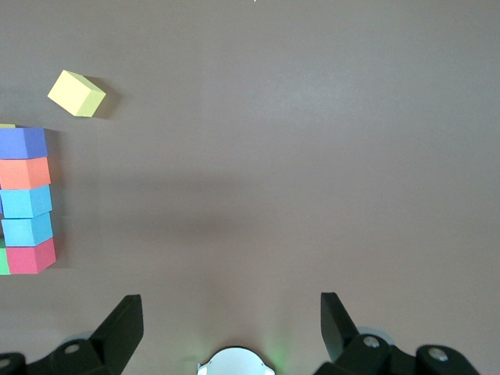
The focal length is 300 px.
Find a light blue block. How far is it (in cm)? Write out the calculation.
Position in the image: (21, 232)
Edge pixels: (25, 219), (29, 245)
Size in pixels = √((29 - 25)² + (245 - 219)²) = 26 px
Real size ≈ 5.6 cm
Depth = focal length × real size / size in pixels = 300 × 5.6 / 26 = 64.6 cm
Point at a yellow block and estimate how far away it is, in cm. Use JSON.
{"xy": [73, 91], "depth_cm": 56.2}
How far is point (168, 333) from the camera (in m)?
0.73
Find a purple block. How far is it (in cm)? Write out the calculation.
Position in the image: (19, 142)
Edge pixels: (23, 128), (23, 158)
Size in pixels = 158 - 128 = 30 px
Real size ≈ 5.9 cm
Depth = focal length × real size / size in pixels = 300 × 5.9 / 30 = 59.0 cm
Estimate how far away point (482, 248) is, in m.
0.68
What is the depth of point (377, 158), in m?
0.64
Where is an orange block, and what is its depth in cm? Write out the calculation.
Position in the image: (28, 173)
Edge pixels: (23, 159), (25, 188)
Size in pixels = √((25 - 23)² + (188 - 159)²) = 29 px
Real size ≈ 5.8 cm
Depth = focal length × real size / size in pixels = 300 × 5.8 / 29 = 60.0 cm
